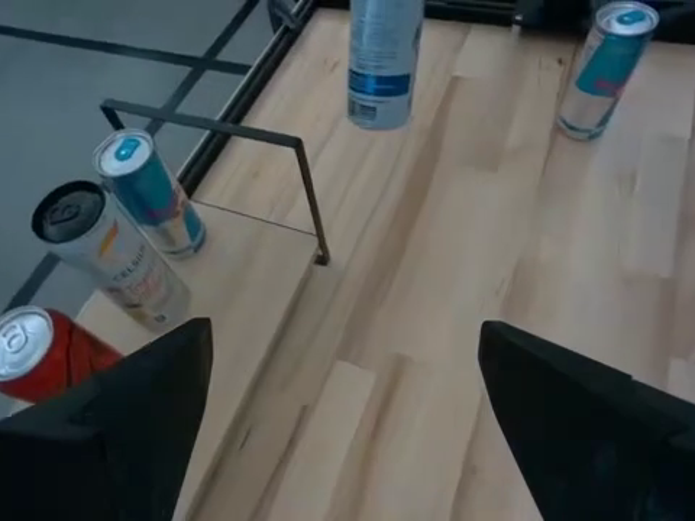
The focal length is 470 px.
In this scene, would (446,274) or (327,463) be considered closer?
(327,463)

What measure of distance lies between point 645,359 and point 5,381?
0.507m

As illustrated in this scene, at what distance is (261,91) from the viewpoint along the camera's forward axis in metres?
0.666

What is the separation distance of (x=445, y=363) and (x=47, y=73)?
256.0 cm

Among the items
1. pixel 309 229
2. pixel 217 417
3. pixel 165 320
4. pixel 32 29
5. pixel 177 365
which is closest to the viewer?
pixel 177 365

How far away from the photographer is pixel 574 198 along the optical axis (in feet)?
1.711

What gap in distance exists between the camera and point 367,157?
0.582 meters

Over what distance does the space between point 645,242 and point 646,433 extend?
1.625ft

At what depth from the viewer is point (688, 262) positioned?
47.1 centimetres

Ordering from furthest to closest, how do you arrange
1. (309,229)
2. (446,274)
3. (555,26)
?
(555,26)
(309,229)
(446,274)

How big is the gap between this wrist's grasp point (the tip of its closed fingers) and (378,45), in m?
0.318

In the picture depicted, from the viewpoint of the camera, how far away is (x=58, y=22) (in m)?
2.410

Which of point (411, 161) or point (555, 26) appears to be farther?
point (555, 26)

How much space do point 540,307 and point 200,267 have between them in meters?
0.337

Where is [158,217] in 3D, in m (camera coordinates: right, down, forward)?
(-0.171, -0.039, 0.413)

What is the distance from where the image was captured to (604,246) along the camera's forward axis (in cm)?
48.8

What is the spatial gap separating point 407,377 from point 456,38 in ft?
1.642

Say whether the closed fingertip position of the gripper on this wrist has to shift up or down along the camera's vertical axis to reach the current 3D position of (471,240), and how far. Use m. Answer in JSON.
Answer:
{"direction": "up", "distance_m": 0.041}

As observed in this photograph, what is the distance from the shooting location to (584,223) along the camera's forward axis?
1.655 ft

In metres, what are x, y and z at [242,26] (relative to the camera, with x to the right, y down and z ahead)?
(-0.503, -1.117, 2.206)

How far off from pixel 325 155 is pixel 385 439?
13.61 inches

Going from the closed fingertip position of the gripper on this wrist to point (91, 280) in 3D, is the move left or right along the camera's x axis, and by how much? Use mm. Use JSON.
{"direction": "left", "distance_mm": 202}

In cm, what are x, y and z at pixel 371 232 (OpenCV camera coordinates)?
(2.6, -3.1, 52.6)

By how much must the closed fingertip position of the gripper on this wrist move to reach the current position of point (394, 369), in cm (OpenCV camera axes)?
(4.1, 8.3, 33.3)

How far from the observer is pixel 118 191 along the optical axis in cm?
37.9

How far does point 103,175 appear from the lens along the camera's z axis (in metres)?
0.364

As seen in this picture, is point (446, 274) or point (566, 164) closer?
point (446, 274)
